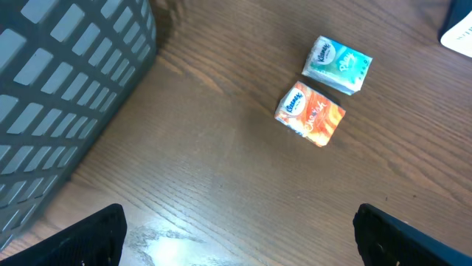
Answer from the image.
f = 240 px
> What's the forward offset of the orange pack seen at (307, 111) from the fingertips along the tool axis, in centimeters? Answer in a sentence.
Measured along the approach axis, the fingertips are short of the orange pack seen at (307, 111) by 21.0 cm.
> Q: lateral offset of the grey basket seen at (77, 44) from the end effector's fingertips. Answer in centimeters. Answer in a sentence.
To line the gripper up with the grey basket seen at (77, 44), it needs to move 11.9 cm to the left.
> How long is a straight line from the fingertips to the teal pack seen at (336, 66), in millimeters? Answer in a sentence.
The distance from the fingertips to the teal pack seen at (336, 66) is 274 mm.
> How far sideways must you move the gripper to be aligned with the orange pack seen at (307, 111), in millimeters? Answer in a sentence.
Measured left/right from the fingertips, the orange pack seen at (307, 111) sits 87 mm to the right.
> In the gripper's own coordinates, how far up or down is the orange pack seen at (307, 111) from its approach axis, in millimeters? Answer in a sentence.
The up/down move of the end effector in its own frame that lines it up with the orange pack seen at (307, 111) is 35 mm down.
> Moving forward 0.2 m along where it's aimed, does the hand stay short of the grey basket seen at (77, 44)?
no
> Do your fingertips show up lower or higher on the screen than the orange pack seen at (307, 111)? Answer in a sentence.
In the 2D image, the fingertips appear lower than the orange pack seen at (307, 111).
